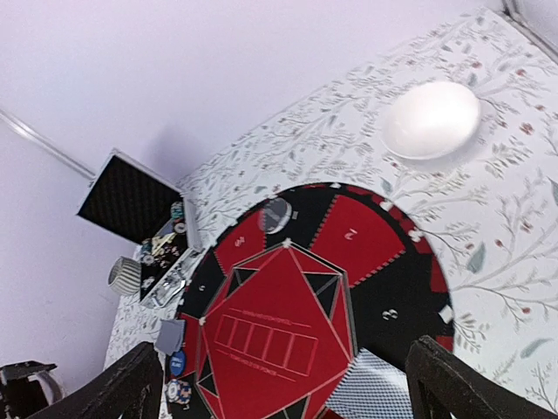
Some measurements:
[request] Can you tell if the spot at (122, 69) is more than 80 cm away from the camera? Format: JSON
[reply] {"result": false}
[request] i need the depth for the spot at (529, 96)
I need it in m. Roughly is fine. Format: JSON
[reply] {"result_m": 0.26}
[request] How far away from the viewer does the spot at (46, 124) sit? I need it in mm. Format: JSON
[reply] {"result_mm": 708}
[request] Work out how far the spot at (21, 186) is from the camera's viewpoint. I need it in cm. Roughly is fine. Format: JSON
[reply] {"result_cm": 67}
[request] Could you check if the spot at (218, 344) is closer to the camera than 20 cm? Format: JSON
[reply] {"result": false}
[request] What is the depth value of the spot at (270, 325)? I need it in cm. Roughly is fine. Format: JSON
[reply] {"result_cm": 37}
